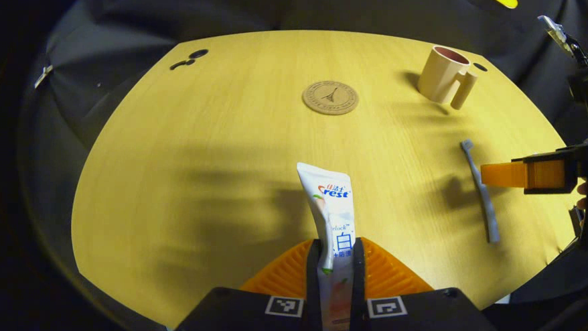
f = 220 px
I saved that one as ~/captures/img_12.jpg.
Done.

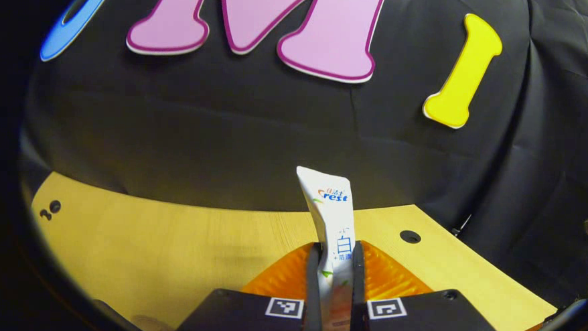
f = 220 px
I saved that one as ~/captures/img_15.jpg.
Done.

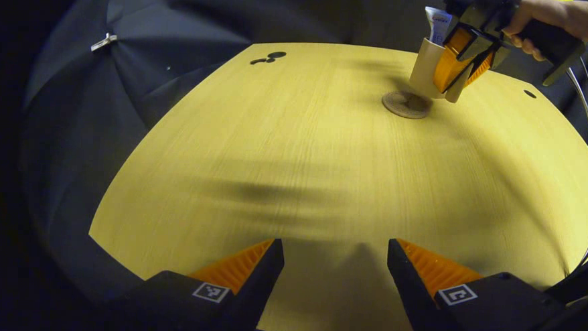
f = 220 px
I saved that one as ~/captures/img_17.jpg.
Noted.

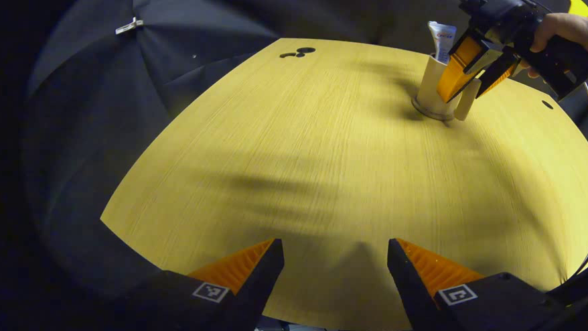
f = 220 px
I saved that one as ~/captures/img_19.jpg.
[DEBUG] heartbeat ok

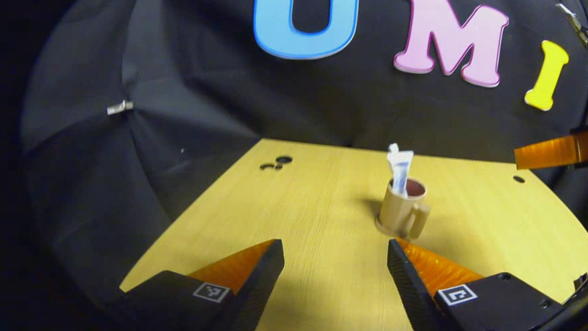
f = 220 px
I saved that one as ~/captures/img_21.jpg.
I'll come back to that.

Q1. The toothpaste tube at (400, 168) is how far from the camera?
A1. around 13.0 in

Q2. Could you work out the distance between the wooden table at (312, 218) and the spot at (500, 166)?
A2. around 28.1 in

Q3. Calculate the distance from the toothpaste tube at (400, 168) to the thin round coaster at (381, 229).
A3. around 5.9 in

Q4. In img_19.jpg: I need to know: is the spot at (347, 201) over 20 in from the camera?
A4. no

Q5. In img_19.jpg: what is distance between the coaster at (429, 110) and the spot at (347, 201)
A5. around 9.5 in

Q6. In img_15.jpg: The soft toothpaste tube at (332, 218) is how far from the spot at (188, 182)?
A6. around 12.2 in

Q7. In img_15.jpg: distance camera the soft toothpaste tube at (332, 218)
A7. around 5.1 in

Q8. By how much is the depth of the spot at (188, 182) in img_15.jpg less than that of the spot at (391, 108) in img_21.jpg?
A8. 8.3 in

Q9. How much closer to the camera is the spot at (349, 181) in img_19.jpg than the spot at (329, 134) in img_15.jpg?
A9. 3.6 in

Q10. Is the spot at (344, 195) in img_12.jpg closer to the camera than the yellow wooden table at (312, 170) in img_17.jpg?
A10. yes

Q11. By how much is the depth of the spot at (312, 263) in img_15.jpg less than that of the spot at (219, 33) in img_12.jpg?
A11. 15.5 in

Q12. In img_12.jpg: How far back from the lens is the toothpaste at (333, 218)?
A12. around 5.0 in

